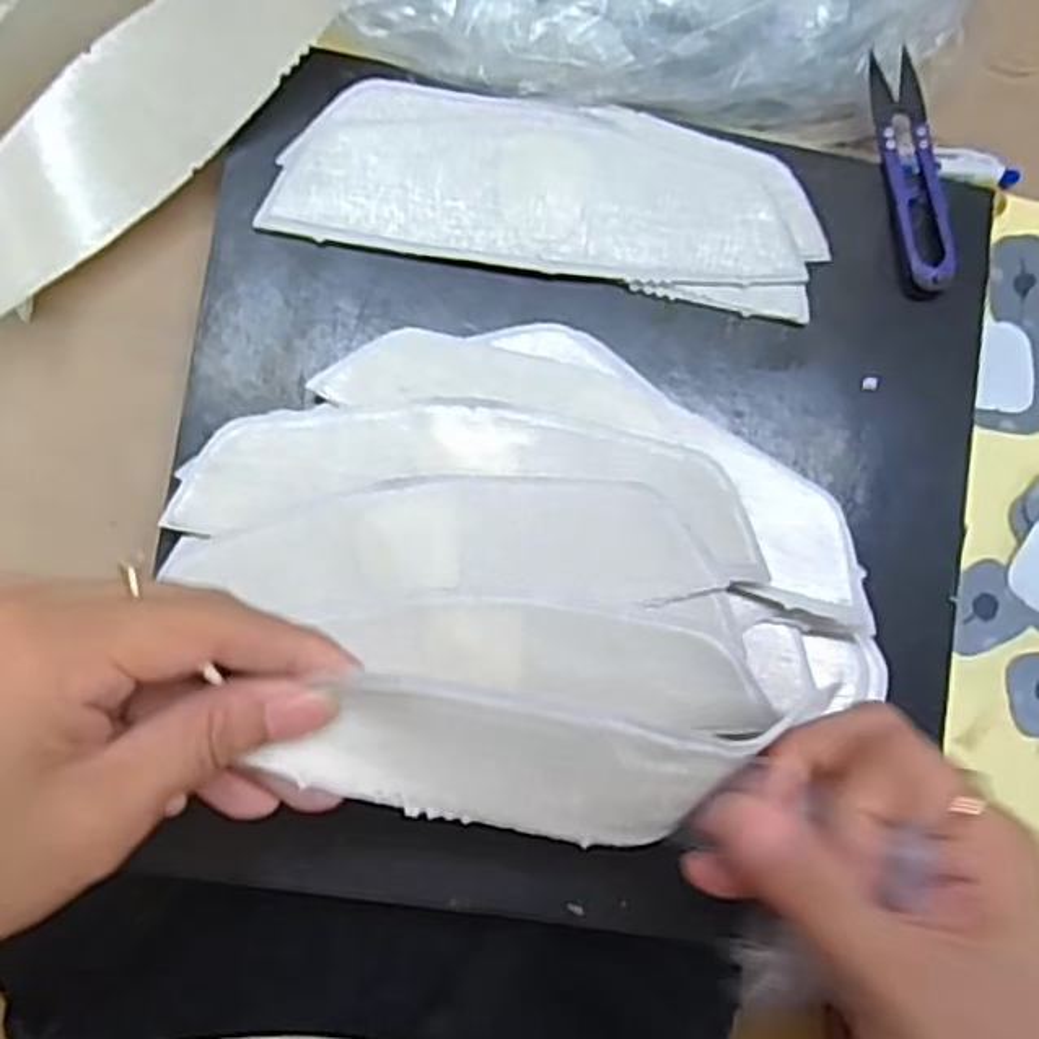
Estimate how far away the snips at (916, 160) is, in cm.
37.2
